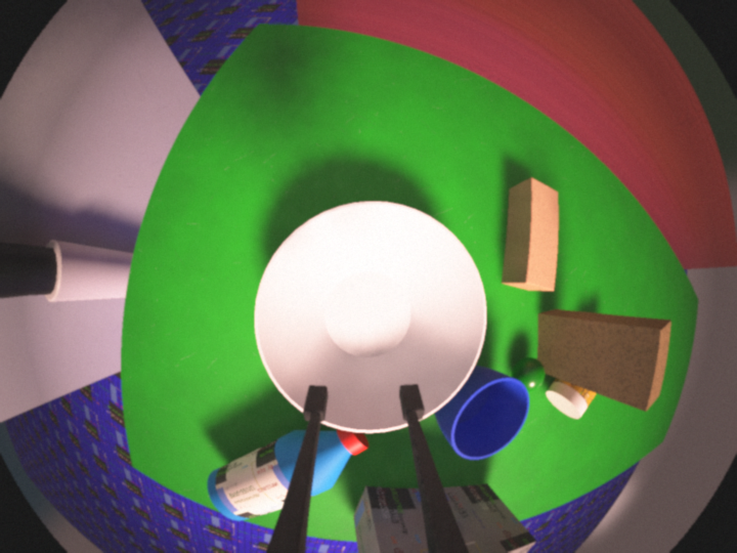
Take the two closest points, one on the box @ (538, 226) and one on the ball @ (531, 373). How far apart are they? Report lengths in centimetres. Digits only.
7.5
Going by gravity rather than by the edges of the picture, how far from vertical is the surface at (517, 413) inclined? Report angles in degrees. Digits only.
1
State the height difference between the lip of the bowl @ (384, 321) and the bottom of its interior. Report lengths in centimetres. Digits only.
5.3
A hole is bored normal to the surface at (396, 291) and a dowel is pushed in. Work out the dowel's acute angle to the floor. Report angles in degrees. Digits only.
89
